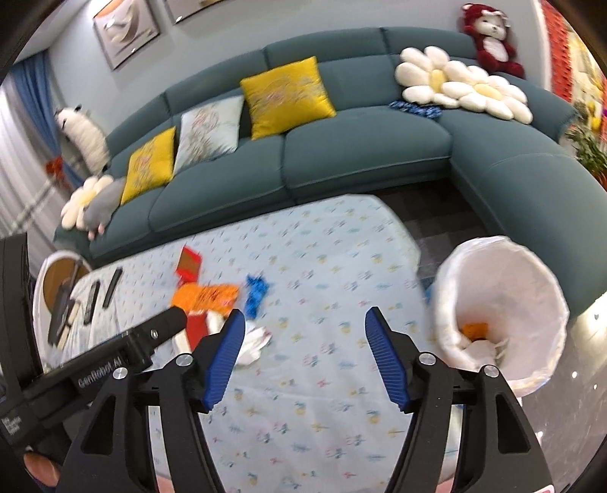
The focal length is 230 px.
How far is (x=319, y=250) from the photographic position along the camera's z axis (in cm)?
43.9

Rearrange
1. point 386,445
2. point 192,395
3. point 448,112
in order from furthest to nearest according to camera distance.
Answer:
point 448,112 > point 386,445 > point 192,395

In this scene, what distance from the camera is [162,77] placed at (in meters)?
1.030

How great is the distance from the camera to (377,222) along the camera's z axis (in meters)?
0.446

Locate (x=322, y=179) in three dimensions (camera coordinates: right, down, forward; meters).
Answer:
(0.064, -0.281, 0.843)

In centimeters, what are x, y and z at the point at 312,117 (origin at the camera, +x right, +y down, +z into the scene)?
(3.6, -66.6, 100.0)

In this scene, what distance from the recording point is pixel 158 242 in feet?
3.387

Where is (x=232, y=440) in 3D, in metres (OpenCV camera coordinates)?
(-0.104, 0.266, 0.249)

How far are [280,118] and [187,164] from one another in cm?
54.8

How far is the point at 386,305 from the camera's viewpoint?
1.096 ft

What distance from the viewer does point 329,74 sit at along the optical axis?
3.313 feet

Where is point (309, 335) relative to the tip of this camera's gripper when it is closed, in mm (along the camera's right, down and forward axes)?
(6, 83, 207)

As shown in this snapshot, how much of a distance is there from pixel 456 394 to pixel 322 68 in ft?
4.725

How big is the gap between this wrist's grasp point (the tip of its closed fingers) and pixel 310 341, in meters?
0.221

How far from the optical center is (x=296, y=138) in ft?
3.101

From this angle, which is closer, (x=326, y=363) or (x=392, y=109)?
(x=326, y=363)

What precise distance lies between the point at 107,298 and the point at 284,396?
2.085 feet

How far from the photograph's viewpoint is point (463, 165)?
66.9 cm

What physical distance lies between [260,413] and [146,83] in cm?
193.6

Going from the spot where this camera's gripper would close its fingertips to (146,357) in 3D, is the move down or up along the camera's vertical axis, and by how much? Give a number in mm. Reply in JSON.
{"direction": "down", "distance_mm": 21}

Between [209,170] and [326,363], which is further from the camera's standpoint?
[209,170]

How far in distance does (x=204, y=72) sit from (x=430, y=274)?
1.653 metres

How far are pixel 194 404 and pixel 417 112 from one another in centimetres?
117.6

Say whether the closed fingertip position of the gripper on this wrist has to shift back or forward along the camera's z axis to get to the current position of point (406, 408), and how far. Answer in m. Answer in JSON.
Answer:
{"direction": "back", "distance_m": 0.064}

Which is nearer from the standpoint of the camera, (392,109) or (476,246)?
(476,246)

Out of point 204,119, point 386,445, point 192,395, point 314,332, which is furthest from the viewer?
point 204,119

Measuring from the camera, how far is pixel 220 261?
0.497 meters
